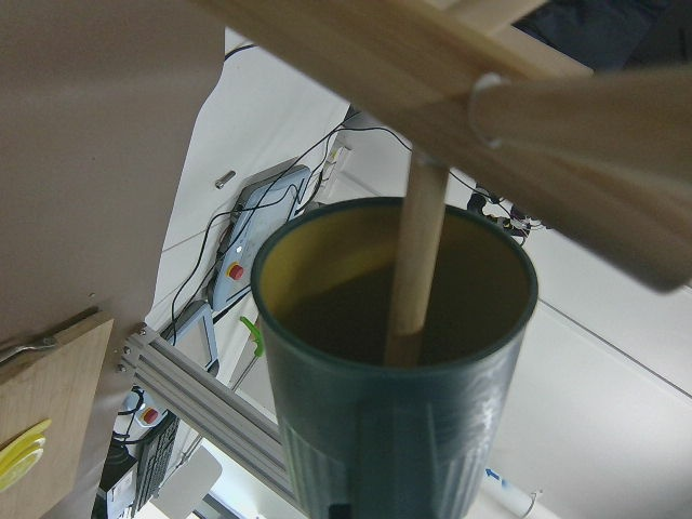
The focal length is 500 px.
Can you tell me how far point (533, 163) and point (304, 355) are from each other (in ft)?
0.21

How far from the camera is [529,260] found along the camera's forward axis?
0.13 metres

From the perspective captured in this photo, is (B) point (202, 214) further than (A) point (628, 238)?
Yes

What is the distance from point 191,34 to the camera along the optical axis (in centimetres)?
39.4

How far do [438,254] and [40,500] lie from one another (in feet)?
2.12

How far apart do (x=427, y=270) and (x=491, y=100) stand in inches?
2.05

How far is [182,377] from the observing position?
570 millimetres

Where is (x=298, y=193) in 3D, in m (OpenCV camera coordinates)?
(-0.101, -0.148, 1.069)

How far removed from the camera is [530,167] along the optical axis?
0.11 metres

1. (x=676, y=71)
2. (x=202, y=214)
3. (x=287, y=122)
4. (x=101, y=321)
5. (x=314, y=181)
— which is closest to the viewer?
(x=676, y=71)

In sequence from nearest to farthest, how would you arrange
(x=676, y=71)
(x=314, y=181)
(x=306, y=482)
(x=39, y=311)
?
(x=676, y=71) < (x=306, y=482) < (x=39, y=311) < (x=314, y=181)

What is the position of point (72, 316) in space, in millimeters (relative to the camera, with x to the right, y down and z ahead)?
(-255, 50, 468)

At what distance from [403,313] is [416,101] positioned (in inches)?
2.37

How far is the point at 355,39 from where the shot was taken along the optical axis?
10.9 cm

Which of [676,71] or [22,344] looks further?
[22,344]

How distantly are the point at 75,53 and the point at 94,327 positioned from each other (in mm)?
267

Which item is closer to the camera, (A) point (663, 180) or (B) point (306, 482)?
(A) point (663, 180)

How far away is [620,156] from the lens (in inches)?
2.67

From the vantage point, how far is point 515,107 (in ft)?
0.29

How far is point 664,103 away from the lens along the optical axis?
6.0 centimetres

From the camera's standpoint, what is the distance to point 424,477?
0.10 metres

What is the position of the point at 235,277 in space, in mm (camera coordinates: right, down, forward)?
(-214, 28, 966)

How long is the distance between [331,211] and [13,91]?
0.791ft
